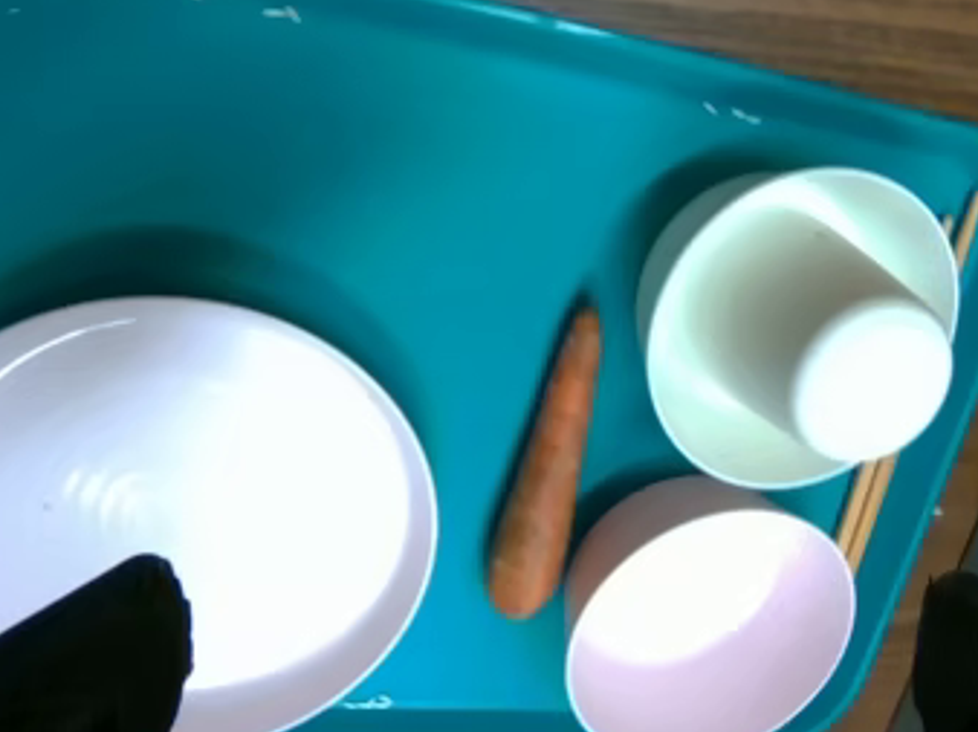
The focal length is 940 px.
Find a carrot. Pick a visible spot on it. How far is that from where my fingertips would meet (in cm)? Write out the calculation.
Where the fingertips would meet: pixel (546, 607), depth ≈ 9.5 cm
Carrot: pixel (536, 519), depth ≈ 35.3 cm
Forward = object depth - fingertip depth = 35.3 - 9.5 = 25.8 cm
Right of the fingertips ≈ -0.6 cm
Down from the fingertips ≈ 5.8 cm
Distance = sqrt(forward^2 + right^2 + down^2) = sqrt(25.8^2 + (-0.6)^2 + 5.8^2) = 26.5 cm
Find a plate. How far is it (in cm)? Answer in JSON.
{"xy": [151, 426], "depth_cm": 32.1}
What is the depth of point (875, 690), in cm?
46.5
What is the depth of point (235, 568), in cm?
34.8
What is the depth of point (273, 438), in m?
0.333
